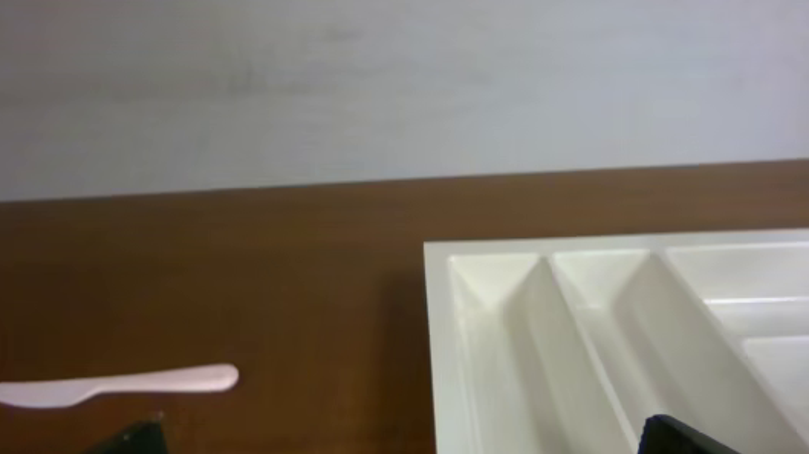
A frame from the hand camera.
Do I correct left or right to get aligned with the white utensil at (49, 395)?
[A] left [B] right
A
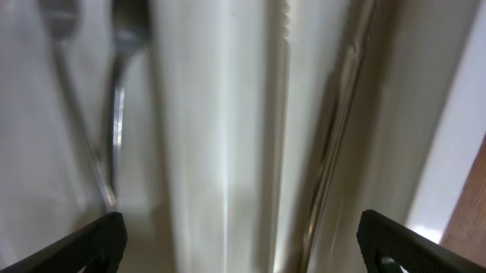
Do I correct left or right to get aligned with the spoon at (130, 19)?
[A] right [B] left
B
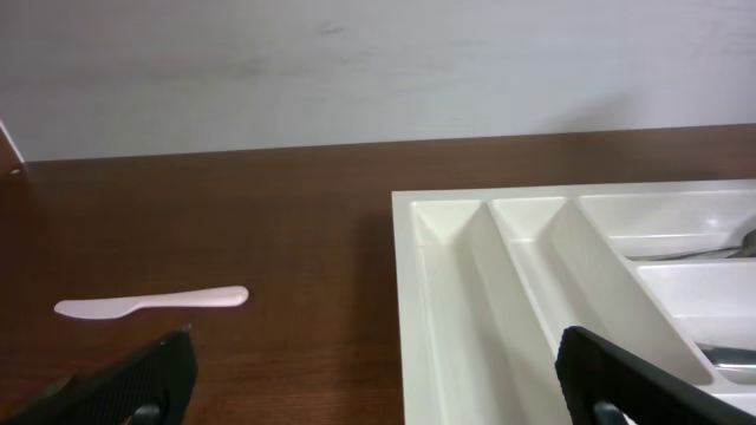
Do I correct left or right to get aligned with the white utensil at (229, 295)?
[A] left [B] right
A
